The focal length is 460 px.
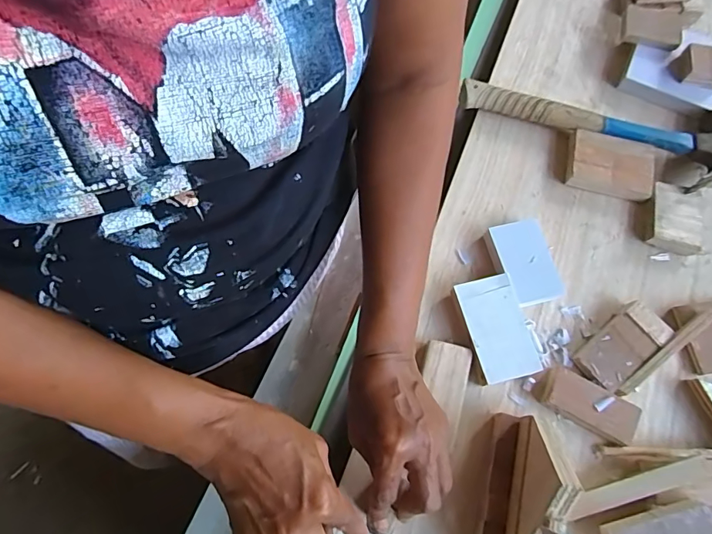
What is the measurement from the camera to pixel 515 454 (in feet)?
1.21

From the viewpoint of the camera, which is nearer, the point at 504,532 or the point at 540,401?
the point at 504,532

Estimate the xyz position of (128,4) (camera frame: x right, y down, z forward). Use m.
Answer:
(-0.065, -0.074, 0.128)

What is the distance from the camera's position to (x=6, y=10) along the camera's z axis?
129 millimetres

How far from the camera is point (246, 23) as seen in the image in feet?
0.47

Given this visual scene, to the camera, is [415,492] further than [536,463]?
No

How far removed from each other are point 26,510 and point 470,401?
3.624ft

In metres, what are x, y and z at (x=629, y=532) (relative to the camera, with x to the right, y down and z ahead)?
(0.209, 0.203, 0.354)

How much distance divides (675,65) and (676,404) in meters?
0.36

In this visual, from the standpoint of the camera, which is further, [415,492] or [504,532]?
[504,532]

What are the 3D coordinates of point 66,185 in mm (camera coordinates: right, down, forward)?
(-101, -28, 157)

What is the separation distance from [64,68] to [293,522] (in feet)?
0.78

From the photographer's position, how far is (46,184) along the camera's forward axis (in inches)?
6.05

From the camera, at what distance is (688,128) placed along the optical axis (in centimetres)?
51.0

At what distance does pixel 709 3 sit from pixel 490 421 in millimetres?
586

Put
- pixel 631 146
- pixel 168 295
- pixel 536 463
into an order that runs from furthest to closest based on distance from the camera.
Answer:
pixel 631 146 > pixel 536 463 > pixel 168 295

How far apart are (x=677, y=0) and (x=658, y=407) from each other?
18.44 inches

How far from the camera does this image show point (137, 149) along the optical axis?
15.6 centimetres

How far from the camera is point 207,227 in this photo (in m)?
0.23

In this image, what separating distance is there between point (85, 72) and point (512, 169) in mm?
425

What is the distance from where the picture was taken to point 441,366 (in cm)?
40.2

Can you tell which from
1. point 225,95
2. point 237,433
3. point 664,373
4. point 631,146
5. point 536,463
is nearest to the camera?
point 225,95

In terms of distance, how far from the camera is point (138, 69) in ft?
0.48
